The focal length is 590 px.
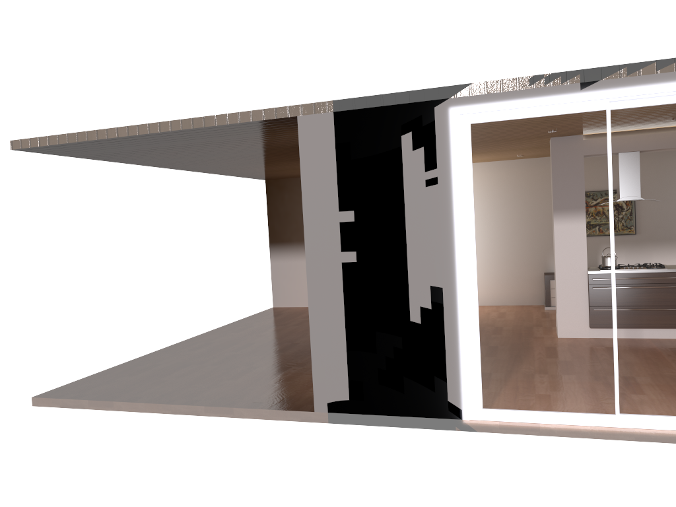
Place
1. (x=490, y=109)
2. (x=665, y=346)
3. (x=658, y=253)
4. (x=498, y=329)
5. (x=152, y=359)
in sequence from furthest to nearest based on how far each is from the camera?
(x=658, y=253) > (x=498, y=329) > (x=152, y=359) > (x=665, y=346) > (x=490, y=109)

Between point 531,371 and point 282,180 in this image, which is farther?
point 282,180

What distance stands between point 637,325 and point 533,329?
144cm

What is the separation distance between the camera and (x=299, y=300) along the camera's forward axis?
1229cm

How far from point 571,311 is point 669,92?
411cm

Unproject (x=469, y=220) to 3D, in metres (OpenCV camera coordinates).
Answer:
(1.10, -0.28, 4.87)

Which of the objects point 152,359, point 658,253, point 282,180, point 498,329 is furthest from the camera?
point 282,180

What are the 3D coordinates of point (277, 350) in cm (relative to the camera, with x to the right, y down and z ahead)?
(-84, 135, 812)

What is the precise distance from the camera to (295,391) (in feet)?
20.0

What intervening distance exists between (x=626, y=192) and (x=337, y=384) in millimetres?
4862

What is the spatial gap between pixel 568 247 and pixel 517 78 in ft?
12.6

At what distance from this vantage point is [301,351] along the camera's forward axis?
26.2 ft

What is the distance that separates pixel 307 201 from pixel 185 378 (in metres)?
2.94

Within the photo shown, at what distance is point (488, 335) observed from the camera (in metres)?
8.35

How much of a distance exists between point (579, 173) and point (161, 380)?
19.4ft

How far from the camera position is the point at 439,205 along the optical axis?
4.91 meters

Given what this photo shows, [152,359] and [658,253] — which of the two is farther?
[658,253]

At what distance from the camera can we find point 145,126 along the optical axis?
226 inches

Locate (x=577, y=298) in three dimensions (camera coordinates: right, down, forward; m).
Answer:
(3.22, 0.60, 7.85)

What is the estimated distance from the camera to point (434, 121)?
16.0 feet

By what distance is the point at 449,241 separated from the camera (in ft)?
16.1

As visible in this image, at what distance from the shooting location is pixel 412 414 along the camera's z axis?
510 cm

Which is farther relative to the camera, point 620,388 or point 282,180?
point 282,180
